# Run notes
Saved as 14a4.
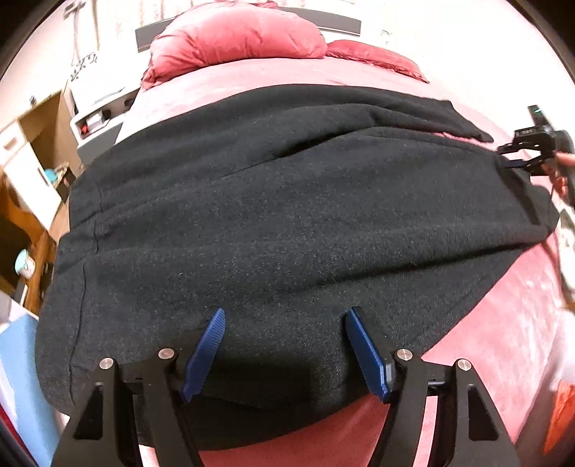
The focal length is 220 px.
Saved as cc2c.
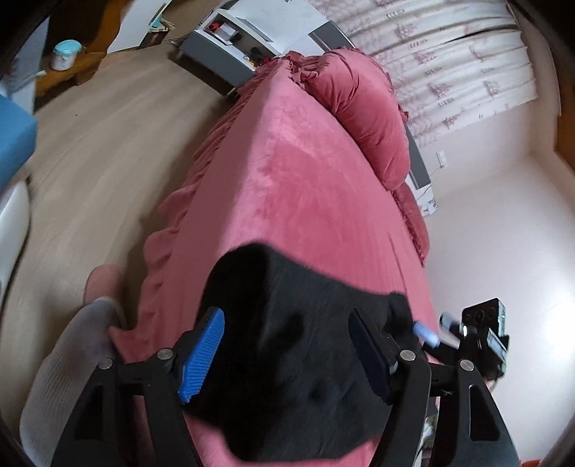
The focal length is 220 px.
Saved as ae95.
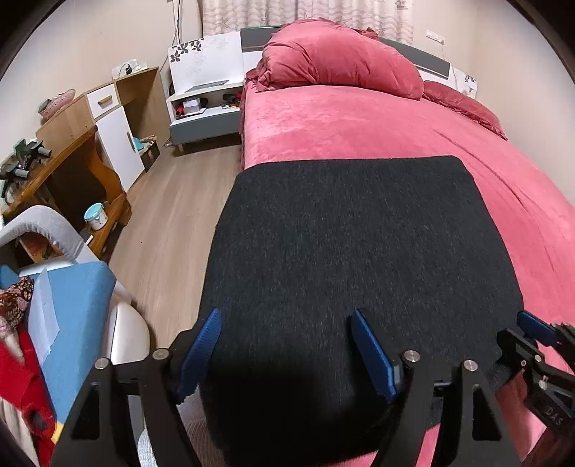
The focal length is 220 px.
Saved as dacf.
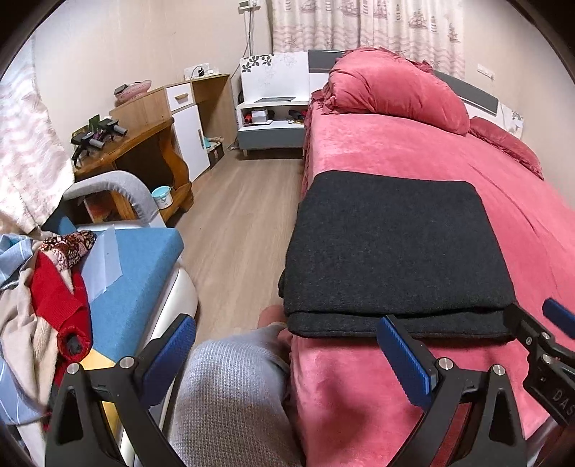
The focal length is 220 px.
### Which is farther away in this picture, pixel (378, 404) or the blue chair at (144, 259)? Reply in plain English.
Between the blue chair at (144, 259) and pixel (378, 404), the one that lies farther from the camera is the blue chair at (144, 259).

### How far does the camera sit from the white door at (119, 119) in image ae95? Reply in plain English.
Seen from the camera, the white door at (119, 119) in image ae95 lies at a depth of 31.5 inches.

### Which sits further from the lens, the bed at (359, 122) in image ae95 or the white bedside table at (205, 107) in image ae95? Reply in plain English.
Out of the white bedside table at (205, 107) in image ae95 and the bed at (359, 122) in image ae95, the one further from the camera is the white bedside table.

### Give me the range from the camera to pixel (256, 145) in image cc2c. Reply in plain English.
The distance from the camera to pixel (256, 145) in image cc2c comes out to 12.6 inches.

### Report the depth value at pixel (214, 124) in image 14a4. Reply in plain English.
The distance from the camera to pixel (214, 124) in image 14a4 is 8.0 inches.

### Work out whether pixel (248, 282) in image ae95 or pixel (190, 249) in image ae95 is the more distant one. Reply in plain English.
For pixel (248, 282) in image ae95 versus pixel (190, 249) in image ae95, the deeper object is pixel (190, 249) in image ae95.

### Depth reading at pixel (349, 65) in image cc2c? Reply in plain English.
Pixel (349, 65) in image cc2c sits 26.7 inches from the camera.

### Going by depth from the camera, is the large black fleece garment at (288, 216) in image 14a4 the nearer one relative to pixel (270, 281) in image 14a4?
No.

